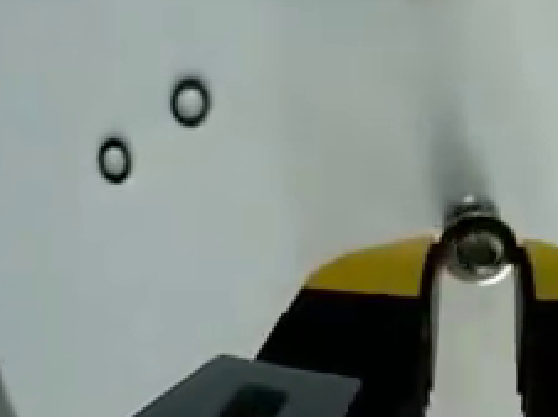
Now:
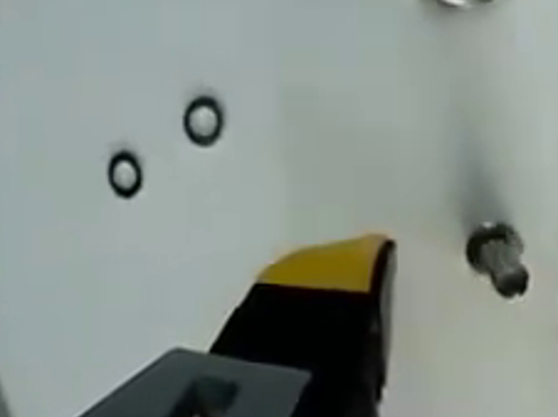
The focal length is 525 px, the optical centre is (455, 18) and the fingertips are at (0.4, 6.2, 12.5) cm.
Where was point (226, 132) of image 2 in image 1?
[212, 113]
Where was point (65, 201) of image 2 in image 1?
[57, 192]
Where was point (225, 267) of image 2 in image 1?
[217, 253]
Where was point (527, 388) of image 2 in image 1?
[488, 386]
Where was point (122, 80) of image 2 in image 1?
[108, 67]
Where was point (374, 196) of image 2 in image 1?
[357, 175]
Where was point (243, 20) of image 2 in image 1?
[226, 0]
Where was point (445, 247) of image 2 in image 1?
[427, 227]
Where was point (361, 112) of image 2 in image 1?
[343, 88]
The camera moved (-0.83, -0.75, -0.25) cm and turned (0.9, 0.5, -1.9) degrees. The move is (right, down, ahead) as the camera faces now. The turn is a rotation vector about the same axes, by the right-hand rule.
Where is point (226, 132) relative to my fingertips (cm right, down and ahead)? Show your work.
In image 1: (212, 113)
Lens distortion: too large to triangulate
Estimated depth ≈ 18.3 cm
Right of the camera ≈ -8.7 cm
Down from the camera ≈ 4.4 cm
Offset = (right, down, depth) - fingertips = (-8.7, 4.4, 18.3) - (0.4, 6.2, 12.5) = (-9.1, -1.8, 5.8) cm
Is that point where the fingertips would close? no
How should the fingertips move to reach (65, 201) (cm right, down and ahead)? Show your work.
In image 1: (57, 192)
Lens distortion: too large to triangulate
Estimated depth ≈ 17.1 cm
Right of the camera ≈ -17.0 cm
Down from the camera ≈ 8.0 cm
Offset = (right, down, depth) - fingertips = (-17.0, 8.0, 17.1) - (0.4, 6.2, 12.5) = (-17.4, 1.8, 4.6) cm
Is that point where the fingertips would close? no
